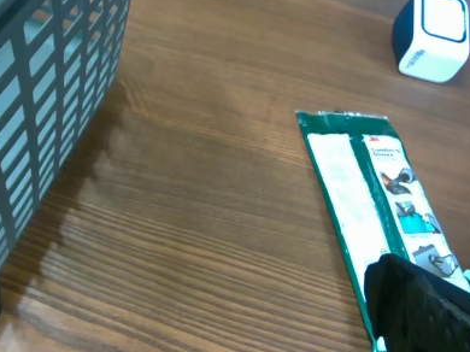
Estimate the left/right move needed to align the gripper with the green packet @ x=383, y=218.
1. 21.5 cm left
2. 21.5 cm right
2
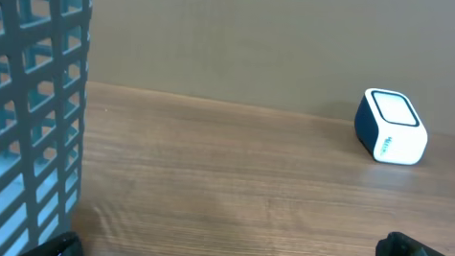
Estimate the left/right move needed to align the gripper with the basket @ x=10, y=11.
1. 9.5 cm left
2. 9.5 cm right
1
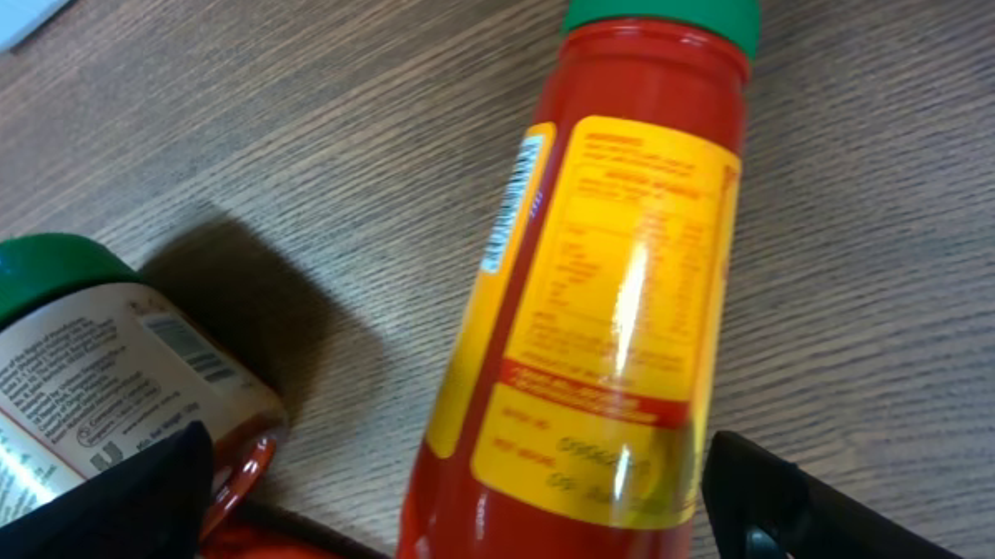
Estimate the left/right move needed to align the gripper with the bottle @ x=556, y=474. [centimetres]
1.8 cm right
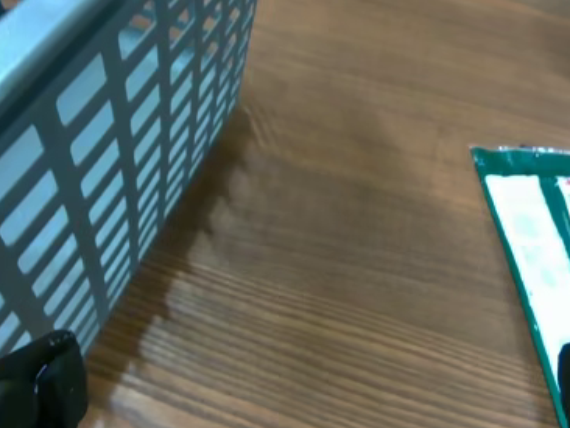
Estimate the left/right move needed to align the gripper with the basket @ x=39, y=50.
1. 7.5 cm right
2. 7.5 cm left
2
